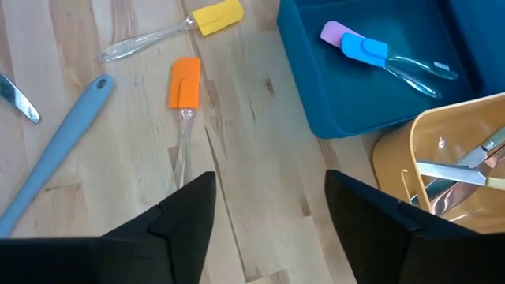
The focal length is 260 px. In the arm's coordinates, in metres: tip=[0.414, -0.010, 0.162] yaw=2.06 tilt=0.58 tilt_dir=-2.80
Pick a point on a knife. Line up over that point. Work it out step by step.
Knife: at (18, 103)
Where the gripper would land: (246, 191)
Error right in the picture: about -0.230 m
Error up in the picture: about 0.085 m
Picture right, in the arm's axes = (cos(yaw), sin(yaw)) = (cos(2.06), sin(2.06)) = (-0.470, 0.883)
Picture up, in the arm's axes = (-sin(yaw), cos(yaw)) = (-0.883, -0.470)
Move = error right * picture right + error up * picture up = -0.230 * (-0.470, 0.883) + 0.085 * (-0.883, -0.470) = (0.033, -0.243) m
Target = tip + move = (0.414, -0.010) + (0.033, -0.243) = (0.447, -0.253) m
Distance to move = sqrt(0.033^2 + (-0.243)^2) = 0.245 m
Lined up already (within 0.02 m)? 0.245 >= 0.02, so no
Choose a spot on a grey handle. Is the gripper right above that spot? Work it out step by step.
Grey handle: at (90, 102)
Where the gripper would land: (246, 191)
Error right in the picture: about -0.159 m
Error up in the picture: about 0.087 m
Picture right, in the arm's axes = (cos(yaw), sin(yaw)) = (cos(2.06), sin(2.06)) = (-0.470, 0.883)
Picture up, in the arm's axes = (-sin(yaw), cos(yaw)) = (-0.883, -0.470)
Move = error right * picture right + error up * picture up = -0.159 * (-0.470, 0.883) + 0.087 * (-0.883, -0.470) = (-0.002, -0.181) m
Target = tip + move = (0.414, -0.010) + (-0.002, -0.181) = (0.412, -0.191) m
Distance to move = sqrt((-0.002)^2 + (-0.181)^2) = 0.181 m
Lined up (within 0.02 m)? 0.181 >= 0.02, so no
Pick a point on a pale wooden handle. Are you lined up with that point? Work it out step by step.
Pale wooden handle: at (495, 182)
Where the gripper would land: (246, 191)
Error right in the picture: about 0.256 m
Error up in the picture: about 0.008 m
Picture right, in the arm's axes = (cos(yaw), sin(yaw)) = (cos(2.06), sin(2.06)) = (-0.470, 0.883)
Picture up, in the arm's axes = (-sin(yaw), cos(yaw)) = (-0.883, -0.470)
Move = error right * picture right + error up * picture up = 0.256 * (-0.470, 0.883) + 0.008 * (-0.883, -0.470) = (-0.127, 0.222) m
Target = tip + move = (0.414, -0.010) + (-0.127, 0.222) = (0.287, 0.212) m
Distance to move = sqrt((-0.127)^2 + 0.222^2) = 0.256 m
Lined up (within 0.02 m)? 0.256 >= 0.02, so no
